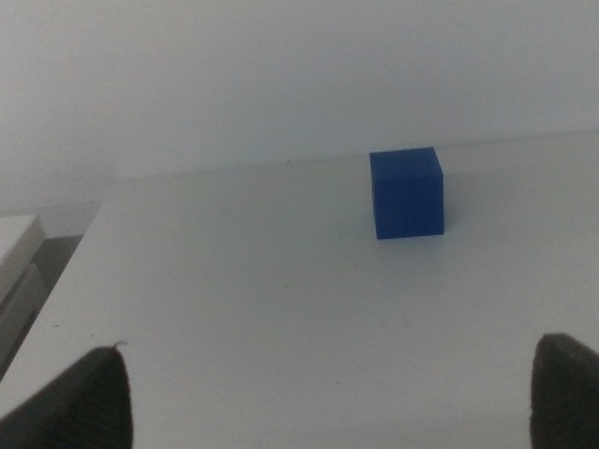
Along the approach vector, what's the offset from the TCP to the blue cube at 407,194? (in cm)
36.3 centimetres

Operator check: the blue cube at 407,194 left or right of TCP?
right

